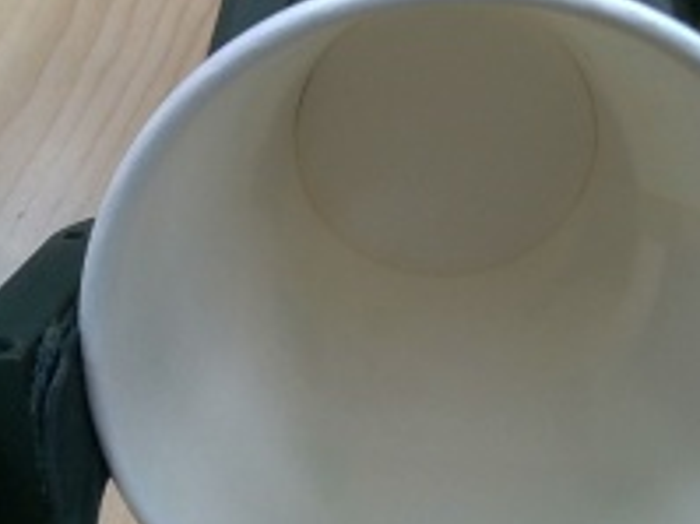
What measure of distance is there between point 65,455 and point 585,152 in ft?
0.277

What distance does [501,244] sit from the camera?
127mm

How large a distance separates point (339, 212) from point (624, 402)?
0.057 meters

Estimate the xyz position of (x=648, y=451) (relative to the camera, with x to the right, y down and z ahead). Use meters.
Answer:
(0.032, 0.020, 0.083)

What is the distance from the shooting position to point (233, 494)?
0.083 metres

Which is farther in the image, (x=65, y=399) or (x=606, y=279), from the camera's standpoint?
(x=606, y=279)

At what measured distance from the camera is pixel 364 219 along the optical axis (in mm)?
128

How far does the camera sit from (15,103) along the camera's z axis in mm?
258

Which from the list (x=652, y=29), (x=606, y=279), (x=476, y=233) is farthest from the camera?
(x=476, y=233)

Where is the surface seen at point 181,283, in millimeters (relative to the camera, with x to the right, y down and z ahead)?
(-19, 2, 85)

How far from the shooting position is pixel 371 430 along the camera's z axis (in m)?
0.098

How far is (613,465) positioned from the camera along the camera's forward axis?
0.283 feet

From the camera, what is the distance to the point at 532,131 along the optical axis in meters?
0.116

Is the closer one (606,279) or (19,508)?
(19,508)

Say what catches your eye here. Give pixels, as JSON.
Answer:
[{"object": "cup", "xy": [466, 318]}]

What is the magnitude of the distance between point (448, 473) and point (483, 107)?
0.054 m

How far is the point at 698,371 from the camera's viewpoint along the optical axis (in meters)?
0.081
